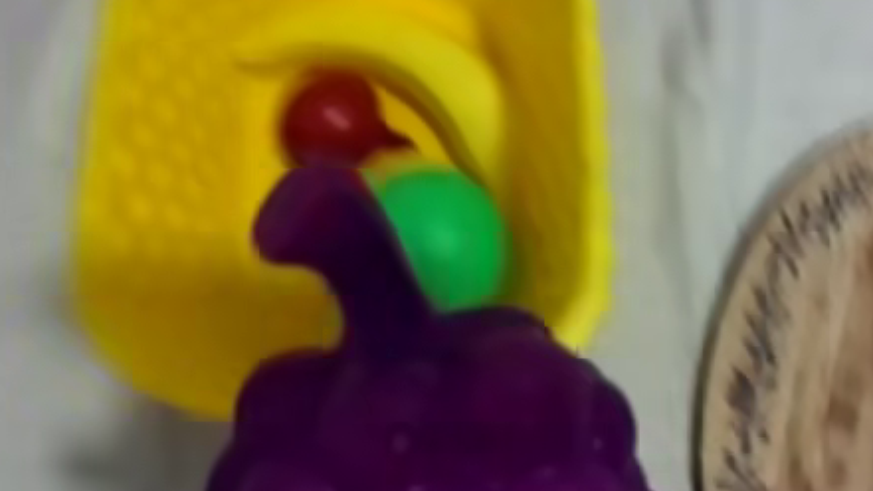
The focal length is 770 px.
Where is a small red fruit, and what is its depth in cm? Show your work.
Pixel: (335, 111)
Edge pixels: (287, 158), (377, 96)
Apparent size = √((377 - 287)² + (158 - 96)²) = 109 px
Physical size ≈ 5.3 cm
Depth = focal length · physical size / apparent size = 770 · 5.3 / 109 = 37.4 cm
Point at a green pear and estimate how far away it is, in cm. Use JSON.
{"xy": [448, 232], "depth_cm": 32.3}
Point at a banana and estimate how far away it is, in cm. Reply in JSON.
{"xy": [418, 62], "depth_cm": 37.2}
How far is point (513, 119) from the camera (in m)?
0.355
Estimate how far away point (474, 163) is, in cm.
36.1
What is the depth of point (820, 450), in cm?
35.0
